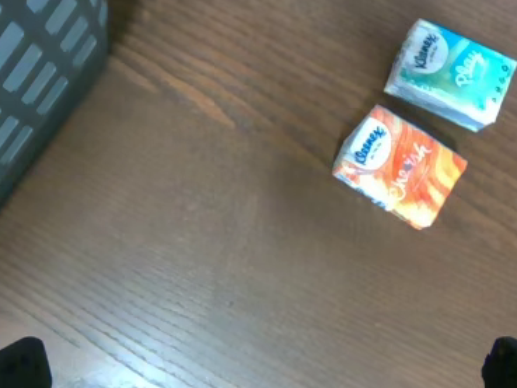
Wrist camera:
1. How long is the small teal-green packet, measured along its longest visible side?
7.6 centimeters or so.
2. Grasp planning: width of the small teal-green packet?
5.3 centimeters
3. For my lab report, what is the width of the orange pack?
About 7.4 centimeters across.
